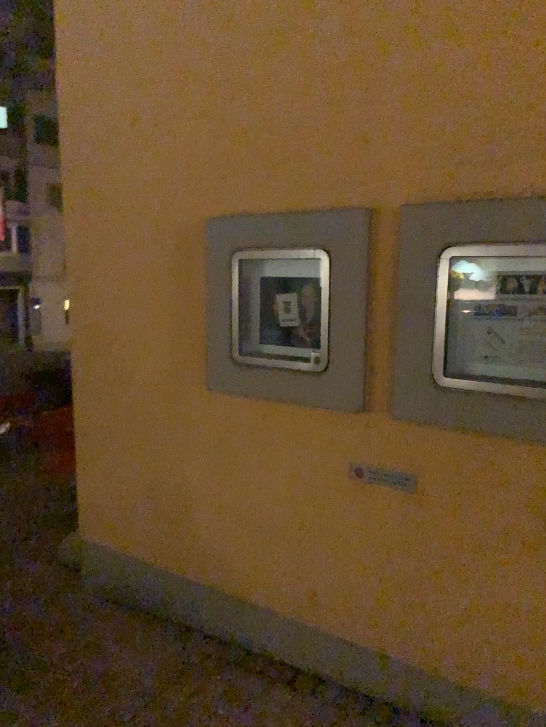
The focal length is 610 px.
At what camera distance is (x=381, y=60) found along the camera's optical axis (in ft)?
6.47

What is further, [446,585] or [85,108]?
[85,108]

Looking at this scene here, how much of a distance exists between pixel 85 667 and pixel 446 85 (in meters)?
2.57

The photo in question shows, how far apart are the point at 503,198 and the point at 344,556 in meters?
1.36

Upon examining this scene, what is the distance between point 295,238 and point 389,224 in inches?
13.3

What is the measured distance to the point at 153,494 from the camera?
2812mm

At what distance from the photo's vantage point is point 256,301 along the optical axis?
2.40 metres

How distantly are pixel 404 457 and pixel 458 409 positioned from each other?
11.5 inches

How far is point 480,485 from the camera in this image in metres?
1.93

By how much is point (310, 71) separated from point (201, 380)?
4.11 feet

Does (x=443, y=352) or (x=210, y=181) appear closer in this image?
(x=443, y=352)

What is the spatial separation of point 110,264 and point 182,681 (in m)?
1.79

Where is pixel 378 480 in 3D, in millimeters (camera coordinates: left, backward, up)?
(-373, -2145, -437)

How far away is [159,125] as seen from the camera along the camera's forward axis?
255cm

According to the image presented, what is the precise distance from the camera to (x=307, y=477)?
232 centimetres

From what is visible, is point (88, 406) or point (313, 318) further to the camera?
point (88, 406)

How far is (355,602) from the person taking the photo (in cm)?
225

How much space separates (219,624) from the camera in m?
2.67

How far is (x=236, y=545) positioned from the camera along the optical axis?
256 centimetres

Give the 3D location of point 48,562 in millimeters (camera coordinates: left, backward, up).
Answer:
(1377, -3766, -1276)

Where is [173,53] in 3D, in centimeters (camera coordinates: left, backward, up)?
(40, -246, 122)

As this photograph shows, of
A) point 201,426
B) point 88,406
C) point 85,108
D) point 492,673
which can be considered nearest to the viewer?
point 492,673

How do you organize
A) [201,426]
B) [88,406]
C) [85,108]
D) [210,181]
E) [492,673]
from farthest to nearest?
[88,406] → [85,108] → [201,426] → [210,181] → [492,673]
